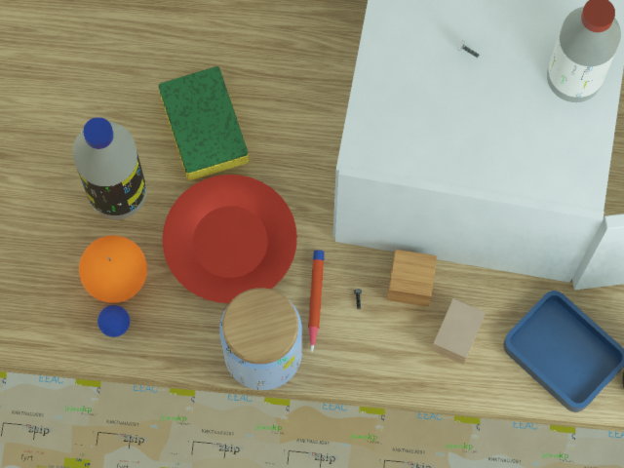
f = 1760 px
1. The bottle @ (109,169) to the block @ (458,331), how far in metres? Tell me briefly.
Looks like 0.41 m.
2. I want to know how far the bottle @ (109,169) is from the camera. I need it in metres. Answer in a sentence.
It's 1.83 m away.
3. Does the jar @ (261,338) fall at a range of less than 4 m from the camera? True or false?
true
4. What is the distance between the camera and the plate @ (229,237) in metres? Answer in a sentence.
It's roughly 1.96 m from the lens.
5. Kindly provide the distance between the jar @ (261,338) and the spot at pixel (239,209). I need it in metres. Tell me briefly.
Approximately 0.22 m.
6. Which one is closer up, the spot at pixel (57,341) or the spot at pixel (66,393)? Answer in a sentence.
It looks like the spot at pixel (57,341) is nearer.
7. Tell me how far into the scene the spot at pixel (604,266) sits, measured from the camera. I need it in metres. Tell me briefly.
Around 1.87 m.
